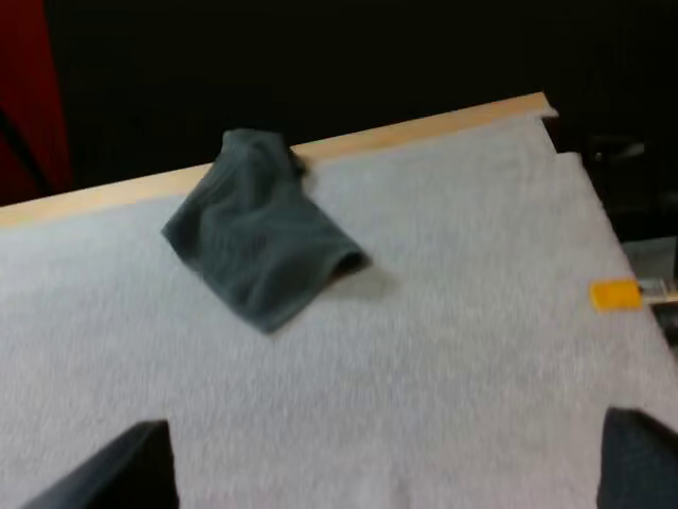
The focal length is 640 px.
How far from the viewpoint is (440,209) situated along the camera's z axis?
496 mm

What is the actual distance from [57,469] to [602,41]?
62.3 cm

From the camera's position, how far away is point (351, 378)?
426mm

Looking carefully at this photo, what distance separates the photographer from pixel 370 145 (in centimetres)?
56.0

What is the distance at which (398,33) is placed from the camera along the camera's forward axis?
748 millimetres

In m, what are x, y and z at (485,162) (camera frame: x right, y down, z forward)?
(0.110, -0.080, 0.514)

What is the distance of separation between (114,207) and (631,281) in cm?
42.8

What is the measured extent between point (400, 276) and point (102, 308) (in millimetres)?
240

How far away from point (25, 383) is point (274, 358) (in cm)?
19.8

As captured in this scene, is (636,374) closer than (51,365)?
Yes

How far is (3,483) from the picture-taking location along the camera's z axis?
0.44 metres

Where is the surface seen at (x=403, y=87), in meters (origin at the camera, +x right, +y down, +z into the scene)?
(0.068, -0.212, 0.779)

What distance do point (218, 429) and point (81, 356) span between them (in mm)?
141

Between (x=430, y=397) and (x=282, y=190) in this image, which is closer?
(x=430, y=397)

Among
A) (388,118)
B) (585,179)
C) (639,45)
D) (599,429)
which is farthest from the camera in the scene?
(388,118)

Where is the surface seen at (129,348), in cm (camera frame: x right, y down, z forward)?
(-16.2, 6.3, 48.5)

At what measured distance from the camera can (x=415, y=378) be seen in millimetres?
415

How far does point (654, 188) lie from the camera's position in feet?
1.78

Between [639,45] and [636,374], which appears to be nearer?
[636,374]

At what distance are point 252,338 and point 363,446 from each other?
12.0cm

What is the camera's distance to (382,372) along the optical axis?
0.42 meters

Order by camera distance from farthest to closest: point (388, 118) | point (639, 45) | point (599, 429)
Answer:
1. point (388, 118)
2. point (639, 45)
3. point (599, 429)

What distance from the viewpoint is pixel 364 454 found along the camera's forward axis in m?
0.39
